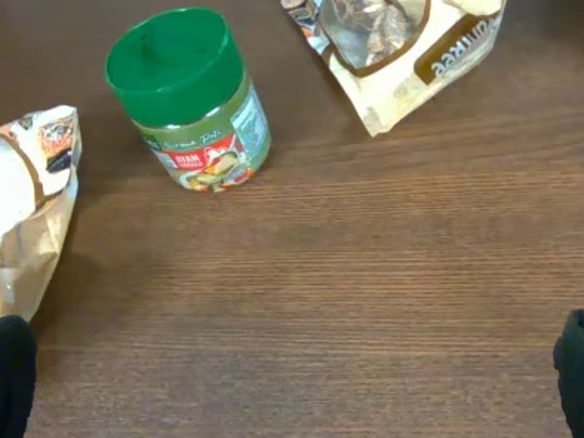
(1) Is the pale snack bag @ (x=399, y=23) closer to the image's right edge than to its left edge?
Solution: yes
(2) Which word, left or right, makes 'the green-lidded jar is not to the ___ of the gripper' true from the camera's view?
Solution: right
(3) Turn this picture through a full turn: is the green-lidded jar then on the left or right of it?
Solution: left
